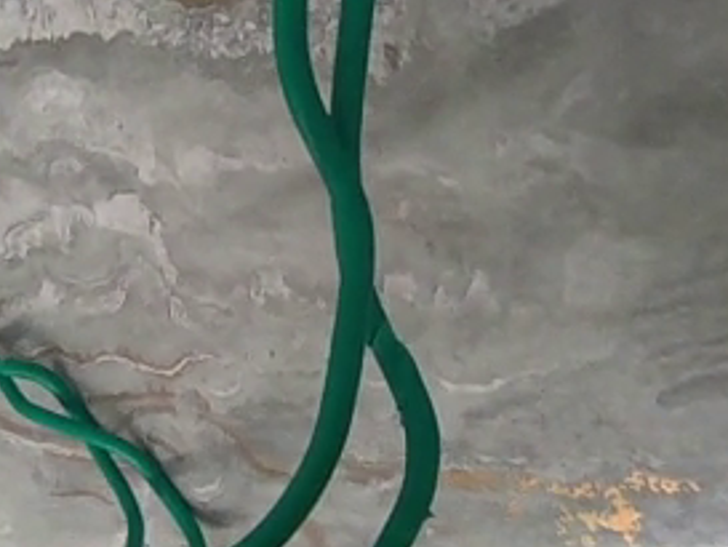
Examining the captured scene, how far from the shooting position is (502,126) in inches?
4.92

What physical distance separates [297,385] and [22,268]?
6.1 cm

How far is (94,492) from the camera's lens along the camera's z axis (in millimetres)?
193

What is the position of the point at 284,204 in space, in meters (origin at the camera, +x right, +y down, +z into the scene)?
(-0.012, -0.010, 0.146)

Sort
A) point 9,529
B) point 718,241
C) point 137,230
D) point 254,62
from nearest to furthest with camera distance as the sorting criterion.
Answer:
point 718,241, point 254,62, point 137,230, point 9,529

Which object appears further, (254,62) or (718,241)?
(254,62)

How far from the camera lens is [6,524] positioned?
21.5cm

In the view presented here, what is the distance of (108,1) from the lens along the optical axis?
5.96 inches

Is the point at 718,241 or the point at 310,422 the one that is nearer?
the point at 718,241

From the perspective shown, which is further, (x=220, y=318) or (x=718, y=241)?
(x=220, y=318)

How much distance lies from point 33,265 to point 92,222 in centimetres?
2.0

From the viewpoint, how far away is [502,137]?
12.5cm

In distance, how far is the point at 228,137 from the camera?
0.148 m

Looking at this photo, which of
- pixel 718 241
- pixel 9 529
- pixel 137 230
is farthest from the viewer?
pixel 9 529

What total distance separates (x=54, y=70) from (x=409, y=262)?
0.223ft

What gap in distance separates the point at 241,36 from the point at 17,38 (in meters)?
0.047

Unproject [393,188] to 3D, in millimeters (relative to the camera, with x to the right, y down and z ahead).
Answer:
(3, -11, 136)

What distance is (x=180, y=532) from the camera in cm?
18.3

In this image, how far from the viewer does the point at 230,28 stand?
0.141 meters

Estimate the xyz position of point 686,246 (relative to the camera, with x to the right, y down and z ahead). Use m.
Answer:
(0.035, -0.003, 0.118)

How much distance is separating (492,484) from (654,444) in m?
0.024

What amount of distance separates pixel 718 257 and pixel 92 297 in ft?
0.338

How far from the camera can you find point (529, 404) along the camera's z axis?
13.6cm
